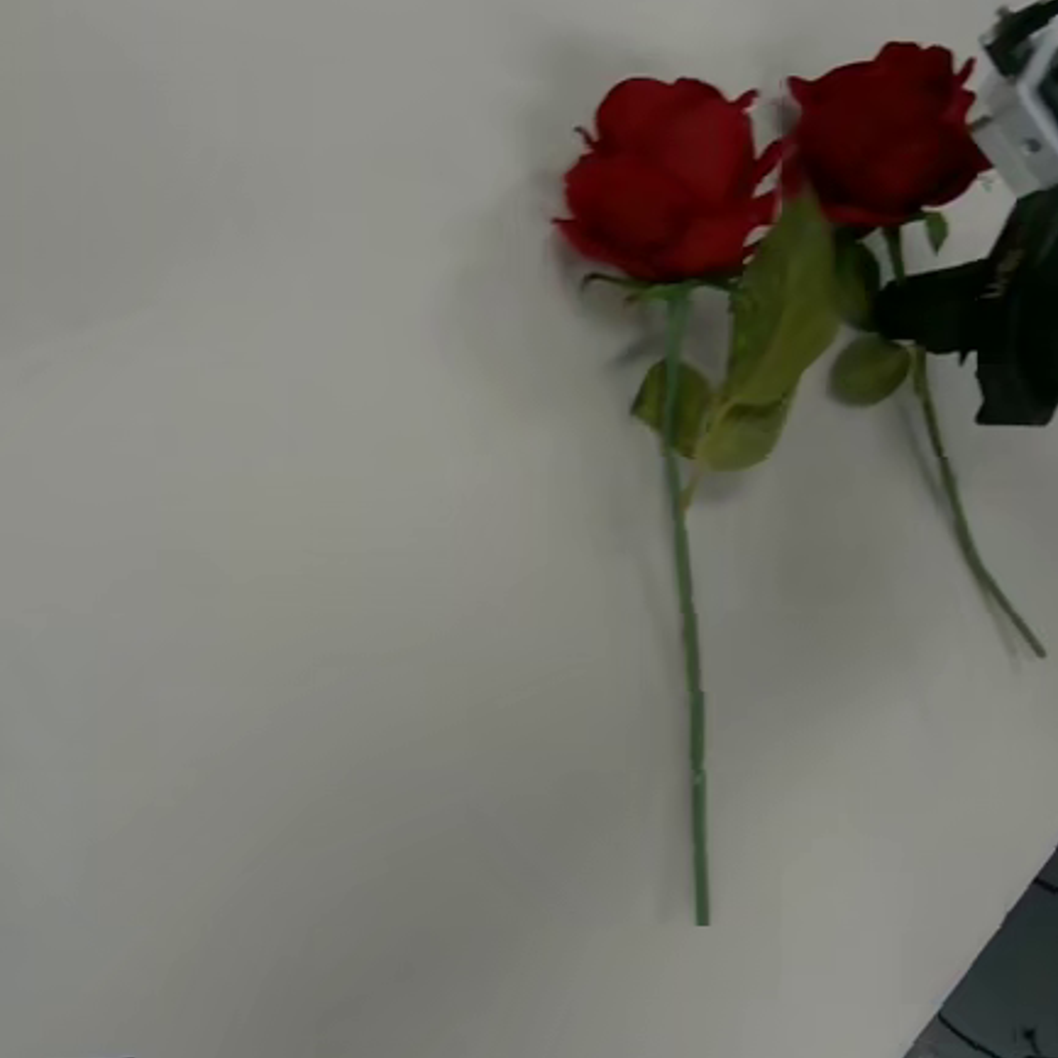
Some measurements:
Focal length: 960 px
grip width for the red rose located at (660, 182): 7 cm.
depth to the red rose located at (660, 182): 31 cm.
